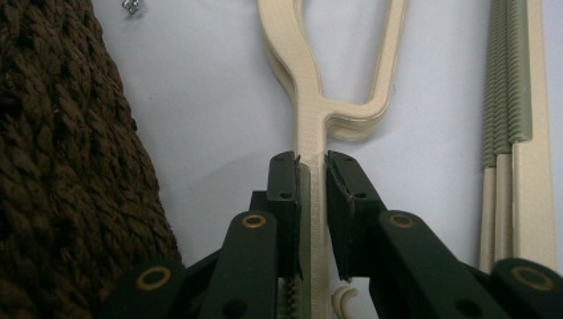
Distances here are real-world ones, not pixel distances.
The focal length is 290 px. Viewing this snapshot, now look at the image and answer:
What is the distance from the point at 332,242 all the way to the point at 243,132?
0.066 meters

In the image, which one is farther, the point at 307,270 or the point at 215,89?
the point at 215,89

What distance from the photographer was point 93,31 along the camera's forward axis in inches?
5.03

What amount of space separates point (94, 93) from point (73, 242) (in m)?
0.062

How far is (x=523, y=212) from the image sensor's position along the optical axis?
0.087 metres

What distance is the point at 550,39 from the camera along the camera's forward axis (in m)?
0.137

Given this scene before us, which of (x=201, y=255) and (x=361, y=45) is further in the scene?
(x=361, y=45)

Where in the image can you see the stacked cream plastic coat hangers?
(312, 133)

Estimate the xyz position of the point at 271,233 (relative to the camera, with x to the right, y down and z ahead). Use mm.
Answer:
(-2, 17, 66)

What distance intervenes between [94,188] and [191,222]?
0.049 metres

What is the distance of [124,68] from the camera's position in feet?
0.482

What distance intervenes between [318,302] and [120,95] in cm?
10.4

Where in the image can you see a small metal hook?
(132, 7)

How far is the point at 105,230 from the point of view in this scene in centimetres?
6.9

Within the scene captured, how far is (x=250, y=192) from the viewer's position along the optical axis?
121mm

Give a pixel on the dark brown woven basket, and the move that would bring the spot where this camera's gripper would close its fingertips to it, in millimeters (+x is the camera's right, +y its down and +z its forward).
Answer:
(59, 165), offset (-60, -6, -49)

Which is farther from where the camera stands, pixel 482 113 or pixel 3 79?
pixel 482 113

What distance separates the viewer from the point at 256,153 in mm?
127

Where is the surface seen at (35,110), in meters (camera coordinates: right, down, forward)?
(-0.053, -0.011, 0.062)

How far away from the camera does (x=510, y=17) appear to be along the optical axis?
0.419 feet
